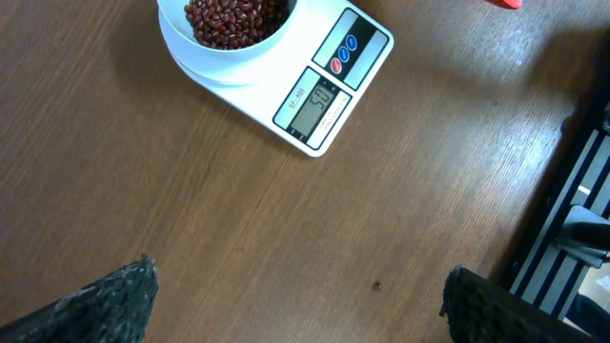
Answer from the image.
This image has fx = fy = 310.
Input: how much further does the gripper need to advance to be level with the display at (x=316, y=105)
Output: 24.0 centimeters
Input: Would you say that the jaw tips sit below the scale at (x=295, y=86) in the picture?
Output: Yes
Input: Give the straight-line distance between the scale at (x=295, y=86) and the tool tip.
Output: 24.6 centimeters
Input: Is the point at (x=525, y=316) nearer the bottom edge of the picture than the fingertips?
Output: Yes
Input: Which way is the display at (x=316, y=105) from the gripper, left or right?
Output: Right
